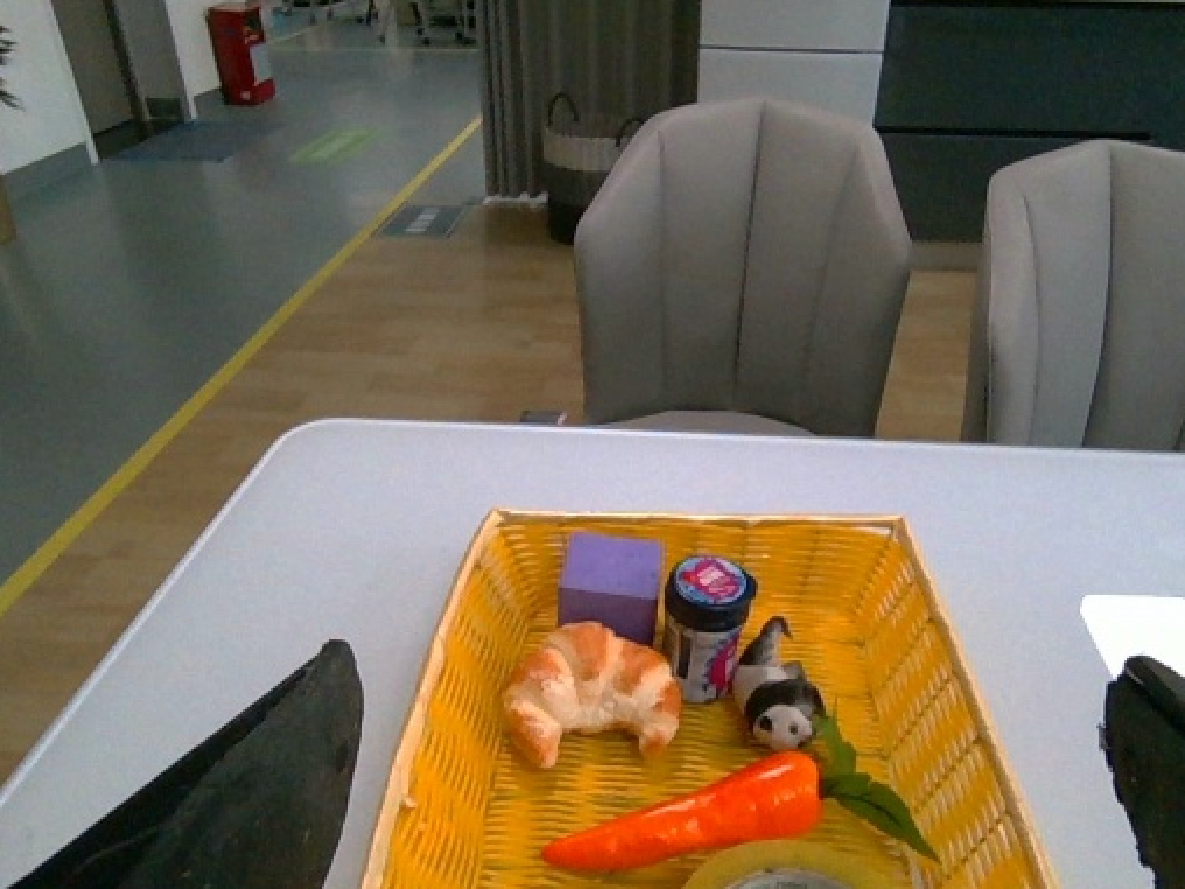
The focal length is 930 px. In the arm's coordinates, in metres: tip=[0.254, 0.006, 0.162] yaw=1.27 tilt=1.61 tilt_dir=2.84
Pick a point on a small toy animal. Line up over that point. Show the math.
Small toy animal: pixel (780, 710)
Where the gripper would land: below the image
Offset right in the image: about 0.075 m
Offset up in the image: about 0.305 m
Image right, in the arm's axes = (cos(yaw), sin(yaw)) = (cos(1.27), sin(1.27)) = (0.296, 0.955)
Image up, in the arm's axes = (-sin(yaw), cos(yaw)) = (-0.955, 0.296)
Move = offset right * image right + offset up * image up = 0.075 * (0.296, 0.955) + 0.305 * (-0.955, 0.296) = (-0.269, 0.162) m
New position = tip + move = (0.254, 0.006) + (-0.269, 0.162) = (-0.015, 0.168) m
Distance to move = sqrt((-0.269)^2 + 0.162^2) = 0.314 m
Lined up before the move (within 0.02 m)? 0.314 >= 0.02, so no
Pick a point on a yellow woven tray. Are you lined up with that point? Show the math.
Yellow woven tray: pixel (421, 850)
Where the gripper would land: below the image
Offset right in the image: about -0.097 m
Offset up in the image: about 0.207 m
Image right, in the arm's axes = (cos(yaw), sin(yaw)) = (cos(1.27), sin(1.27)) = (0.296, 0.955)
Image up, in the arm's axes = (-sin(yaw), cos(yaw)) = (-0.955, 0.296)
Move = offset right * image right + offset up * image up = -0.097 * (0.296, 0.955) + 0.207 * (-0.955, 0.296) = (-0.226, -0.031) m
New position = tip + move = (0.254, 0.006) + (-0.226, -0.031) = (0.028, -0.025) m
Distance to move = sqrt((-0.226)^2 + (-0.031)^2) = 0.228 m
Lined up (within 0.02 m)? 0.228 >= 0.02, so no
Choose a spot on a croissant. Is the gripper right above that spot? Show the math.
Croissant: pixel (591, 691)
Where the gripper would land: below the image
Offset right in the image: about -0.027 m
Offset up in the image: about 0.312 m
Image right, in the arm's axes = (cos(yaw), sin(yaw)) = (cos(1.27), sin(1.27)) = (0.296, 0.955)
Image up, in the arm's axes = (-sin(yaw), cos(yaw)) = (-0.955, 0.296)
Move = offset right * image right + offset up * image up = -0.027 * (0.296, 0.955) + 0.312 * (-0.955, 0.296) = (-0.306, 0.067) m
New position = tip + move = (0.254, 0.006) + (-0.306, 0.067) = (-0.052, 0.073) m
Distance to move = sqrt((-0.306)^2 + 0.067^2) = 0.313 m
Lined up (within 0.02 m)? 0.313 >= 0.02, so no
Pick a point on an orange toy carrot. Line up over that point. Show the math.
Orange toy carrot: pixel (689, 820)
Where the gripper would land: below the image
Offset right in the image: about 0.023 m
Offset up in the image: about 0.239 m
Image right, in the arm's axes = (cos(yaw), sin(yaw)) = (cos(1.27), sin(1.27)) = (0.296, 0.955)
Image up, in the arm's axes = (-sin(yaw), cos(yaw)) = (-0.955, 0.296)
Move = offset right * image right + offset up * image up = 0.023 * (0.296, 0.955) + 0.239 * (-0.955, 0.296) = (-0.221, 0.093) m
New position = tip + move = (0.254, 0.006) + (-0.221, 0.093) = (0.033, 0.099) m
Distance to move = sqrt((-0.221)^2 + 0.093^2) = 0.240 m
Lined up before the move (within 0.02 m)? 0.240 >= 0.02, so no
